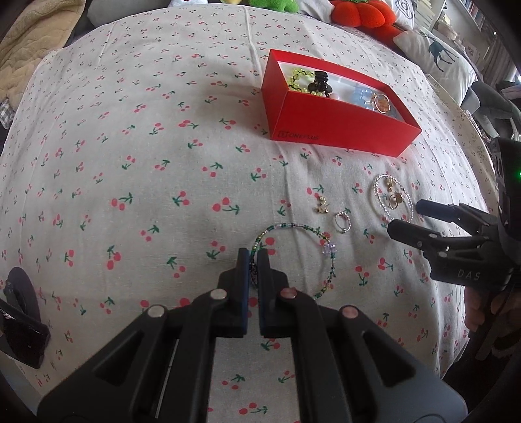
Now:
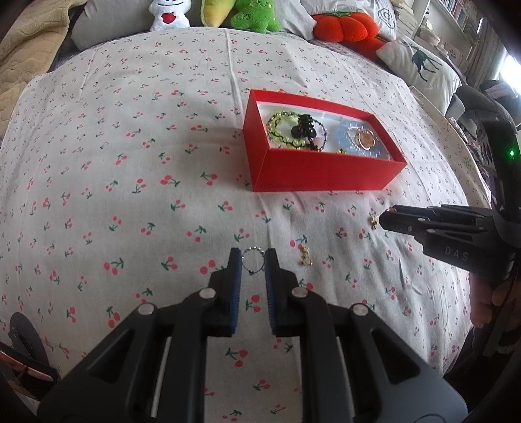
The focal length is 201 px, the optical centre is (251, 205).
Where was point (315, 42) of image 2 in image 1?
[332, 24]
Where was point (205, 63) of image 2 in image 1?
[224, 34]
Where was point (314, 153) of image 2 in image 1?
[331, 100]
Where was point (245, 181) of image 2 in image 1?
[263, 129]
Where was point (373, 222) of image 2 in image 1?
[389, 184]
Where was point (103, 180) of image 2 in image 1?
[120, 126]
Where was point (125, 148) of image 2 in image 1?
[144, 99]
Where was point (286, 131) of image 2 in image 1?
[303, 86]
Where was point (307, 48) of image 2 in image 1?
[324, 27]
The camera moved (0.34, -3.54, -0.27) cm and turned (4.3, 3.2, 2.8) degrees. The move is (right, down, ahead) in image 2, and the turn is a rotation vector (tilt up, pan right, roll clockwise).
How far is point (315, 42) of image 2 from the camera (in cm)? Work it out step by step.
In image 1: (332, 24)
Lens distortion: too large to triangulate
Depth: about 58.7 cm
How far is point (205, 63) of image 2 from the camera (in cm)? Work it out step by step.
In image 1: (224, 34)
Lens distortion: too large to triangulate
Depth: about 28.4 cm
